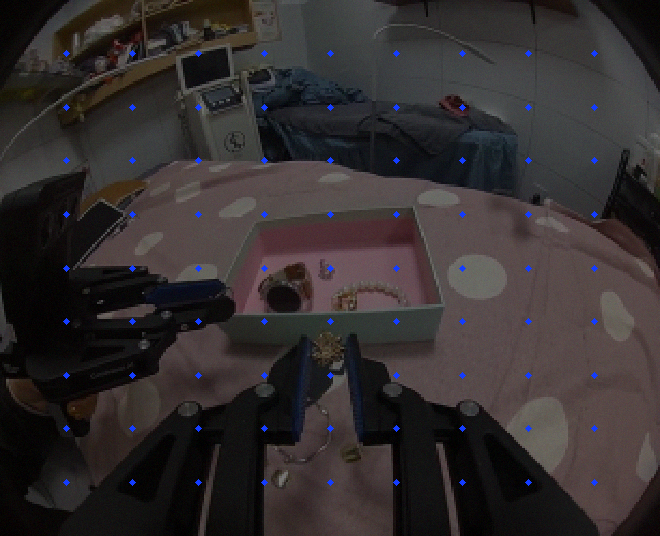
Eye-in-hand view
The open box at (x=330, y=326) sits 0.198 meters from the camera.
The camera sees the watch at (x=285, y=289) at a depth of 0.236 meters.
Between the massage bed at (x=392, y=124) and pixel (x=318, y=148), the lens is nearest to the massage bed at (x=392, y=124).
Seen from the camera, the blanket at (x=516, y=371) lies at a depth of 0.157 meters.
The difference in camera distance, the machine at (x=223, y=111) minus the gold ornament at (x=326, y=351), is 0.977 meters.
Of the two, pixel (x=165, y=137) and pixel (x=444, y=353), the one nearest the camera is pixel (x=444, y=353).
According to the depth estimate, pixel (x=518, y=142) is 0.863 meters from the camera.
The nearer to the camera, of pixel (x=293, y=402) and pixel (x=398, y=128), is pixel (x=293, y=402).
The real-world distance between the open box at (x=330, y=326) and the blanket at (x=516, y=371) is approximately 0.164 meters.
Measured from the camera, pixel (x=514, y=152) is 0.742 meters away.
